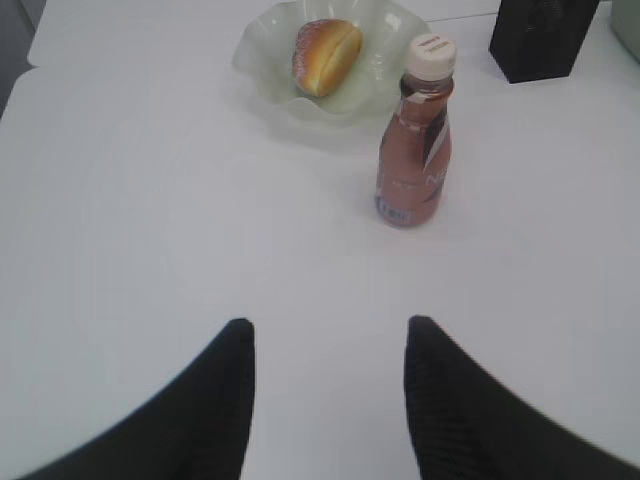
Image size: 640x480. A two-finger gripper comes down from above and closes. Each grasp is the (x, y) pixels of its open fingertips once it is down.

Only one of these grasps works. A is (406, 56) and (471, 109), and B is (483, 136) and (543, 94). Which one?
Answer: A

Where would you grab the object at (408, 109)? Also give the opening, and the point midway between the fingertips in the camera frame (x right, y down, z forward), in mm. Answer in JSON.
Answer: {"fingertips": [[381, 89], [469, 99]], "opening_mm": 59, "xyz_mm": [71, -88, 335]}

